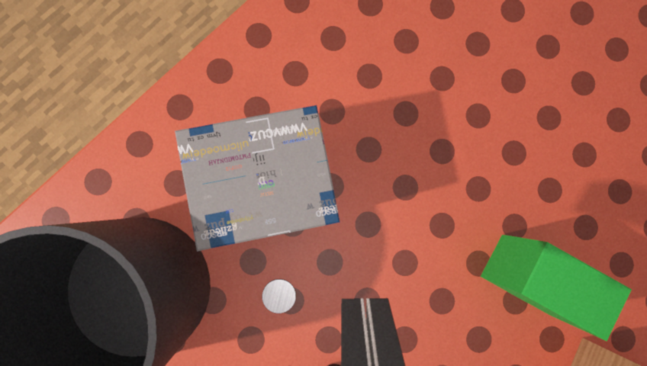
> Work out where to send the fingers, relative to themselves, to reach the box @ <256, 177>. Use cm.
Left 4.3 centimetres, up 1.2 centimetres, forward 7.1 centimetres
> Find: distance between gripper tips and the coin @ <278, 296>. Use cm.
12.7 centimetres
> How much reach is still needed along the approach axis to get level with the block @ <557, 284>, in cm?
6.5 centimetres
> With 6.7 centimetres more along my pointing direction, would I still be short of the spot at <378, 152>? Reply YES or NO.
YES
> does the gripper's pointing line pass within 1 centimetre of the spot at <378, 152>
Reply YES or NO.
NO
